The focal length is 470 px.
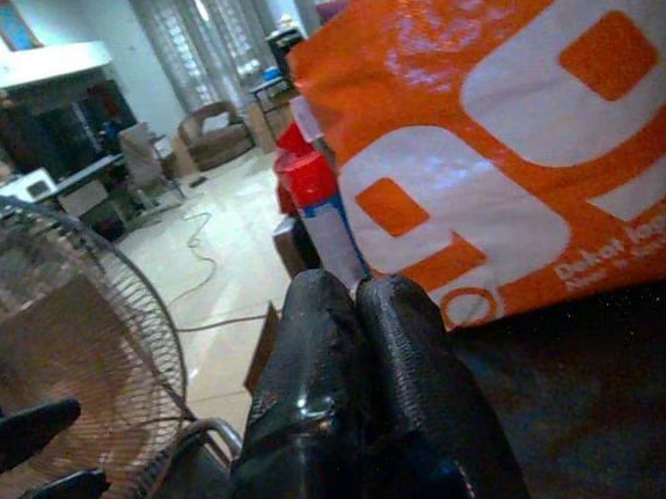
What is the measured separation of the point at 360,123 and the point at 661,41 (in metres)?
0.24

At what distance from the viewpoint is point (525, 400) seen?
417 millimetres

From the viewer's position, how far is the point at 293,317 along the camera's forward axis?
0.245ft

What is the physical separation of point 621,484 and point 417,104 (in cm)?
32.7

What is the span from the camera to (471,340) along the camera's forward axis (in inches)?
19.82

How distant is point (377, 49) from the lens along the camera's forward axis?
0.40 m

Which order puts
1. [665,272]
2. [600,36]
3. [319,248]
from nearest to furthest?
[600,36] → [665,272] → [319,248]

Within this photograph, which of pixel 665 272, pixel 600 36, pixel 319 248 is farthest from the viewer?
pixel 319 248

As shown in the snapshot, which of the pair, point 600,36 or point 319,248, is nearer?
point 600,36

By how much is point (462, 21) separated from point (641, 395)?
1.075ft

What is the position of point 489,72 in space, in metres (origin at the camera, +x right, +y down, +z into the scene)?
(0.123, -0.140, 0.373)

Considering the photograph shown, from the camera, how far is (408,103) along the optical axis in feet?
1.34

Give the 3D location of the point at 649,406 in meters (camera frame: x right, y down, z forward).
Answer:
(0.245, 0.122, 0.367)

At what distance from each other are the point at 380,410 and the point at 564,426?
1.263ft

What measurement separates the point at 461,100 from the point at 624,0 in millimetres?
128

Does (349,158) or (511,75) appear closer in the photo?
(511,75)

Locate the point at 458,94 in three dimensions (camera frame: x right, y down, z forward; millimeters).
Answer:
(102, -128, 388)

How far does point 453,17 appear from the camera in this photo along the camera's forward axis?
1.198 feet

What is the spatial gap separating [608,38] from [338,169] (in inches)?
9.89

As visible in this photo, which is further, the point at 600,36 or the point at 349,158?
the point at 349,158

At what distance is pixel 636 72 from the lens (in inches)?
14.25

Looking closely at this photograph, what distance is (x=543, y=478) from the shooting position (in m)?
0.35

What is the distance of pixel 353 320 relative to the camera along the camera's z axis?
76mm
